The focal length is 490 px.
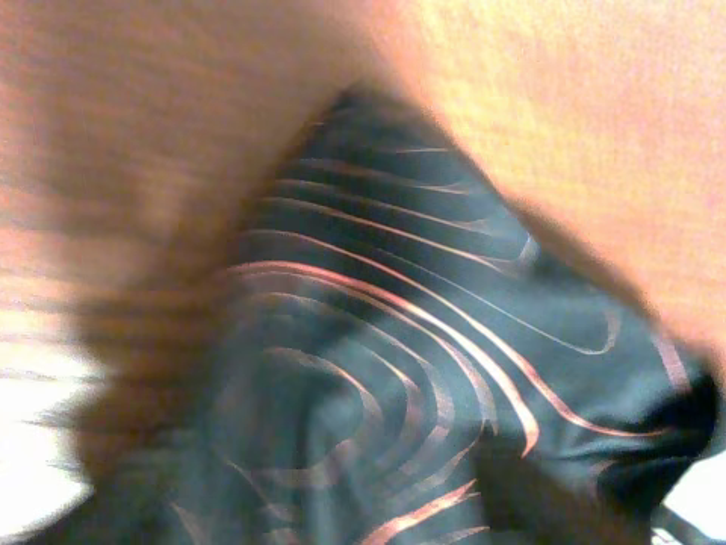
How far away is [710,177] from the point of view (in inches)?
8.80

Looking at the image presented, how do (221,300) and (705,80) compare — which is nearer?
(221,300)

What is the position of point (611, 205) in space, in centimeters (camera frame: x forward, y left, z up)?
(20.3, -9.9, 2.7)

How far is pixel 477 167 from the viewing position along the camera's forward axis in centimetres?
17.6

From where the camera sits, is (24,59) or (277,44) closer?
(24,59)

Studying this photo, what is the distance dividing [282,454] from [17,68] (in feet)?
0.425

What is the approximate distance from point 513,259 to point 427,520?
0.322ft

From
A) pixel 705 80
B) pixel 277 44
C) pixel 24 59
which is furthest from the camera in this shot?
pixel 705 80

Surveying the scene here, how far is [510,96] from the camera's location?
0.178 metres

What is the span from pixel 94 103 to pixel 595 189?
0.585ft

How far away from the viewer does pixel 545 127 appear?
185 millimetres

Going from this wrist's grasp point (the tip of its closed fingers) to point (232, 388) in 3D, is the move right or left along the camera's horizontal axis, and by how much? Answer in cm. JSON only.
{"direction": "left", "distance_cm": 3.1}

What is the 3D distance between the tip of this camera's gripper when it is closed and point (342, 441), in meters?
0.068

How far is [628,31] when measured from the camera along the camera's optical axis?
0.195 metres

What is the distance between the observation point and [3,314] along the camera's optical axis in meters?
0.124

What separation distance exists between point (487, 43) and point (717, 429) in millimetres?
201

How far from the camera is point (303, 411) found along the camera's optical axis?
15.1 centimetres

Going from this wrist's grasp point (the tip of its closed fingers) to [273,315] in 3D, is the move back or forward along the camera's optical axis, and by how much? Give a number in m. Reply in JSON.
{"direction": "forward", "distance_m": 0.050}

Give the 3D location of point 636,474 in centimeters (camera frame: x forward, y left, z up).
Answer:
(22.3, -12.0, -8.9)

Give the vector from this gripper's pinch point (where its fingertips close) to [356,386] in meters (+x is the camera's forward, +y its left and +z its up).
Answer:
(0.062, -0.005, -0.002)

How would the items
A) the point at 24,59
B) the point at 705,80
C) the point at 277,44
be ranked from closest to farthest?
1. the point at 24,59
2. the point at 277,44
3. the point at 705,80

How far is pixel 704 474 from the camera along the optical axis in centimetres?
24.1

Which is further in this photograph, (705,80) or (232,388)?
(705,80)

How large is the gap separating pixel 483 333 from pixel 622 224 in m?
0.080

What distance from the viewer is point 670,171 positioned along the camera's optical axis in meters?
0.213

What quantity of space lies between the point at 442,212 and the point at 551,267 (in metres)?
0.053

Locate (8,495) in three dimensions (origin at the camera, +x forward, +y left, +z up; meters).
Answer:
(0.129, 0.100, -0.063)
